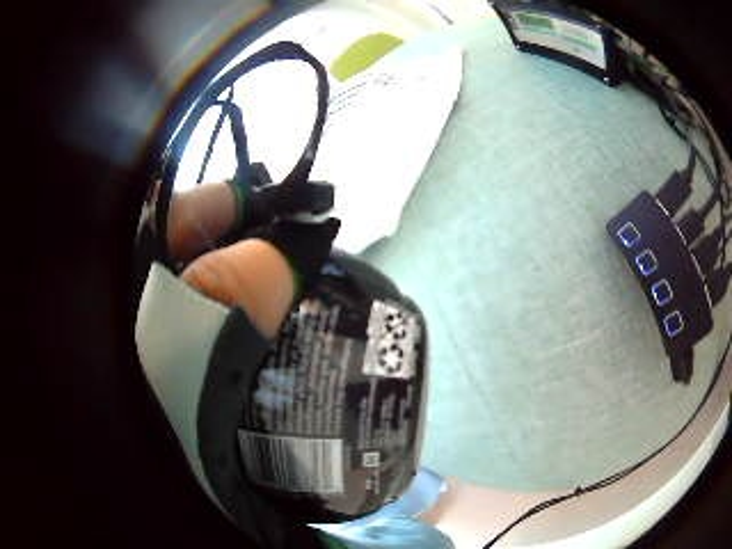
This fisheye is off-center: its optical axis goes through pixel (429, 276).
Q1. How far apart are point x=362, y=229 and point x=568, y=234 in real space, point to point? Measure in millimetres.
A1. 174 mm

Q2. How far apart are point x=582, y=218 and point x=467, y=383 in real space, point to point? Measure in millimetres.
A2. 164 mm

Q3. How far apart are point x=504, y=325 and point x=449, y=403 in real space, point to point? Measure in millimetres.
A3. 117 mm

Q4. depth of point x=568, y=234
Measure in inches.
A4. 4 in

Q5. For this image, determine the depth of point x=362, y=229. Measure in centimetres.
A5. 17 cm

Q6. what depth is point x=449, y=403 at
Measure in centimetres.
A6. 17 cm

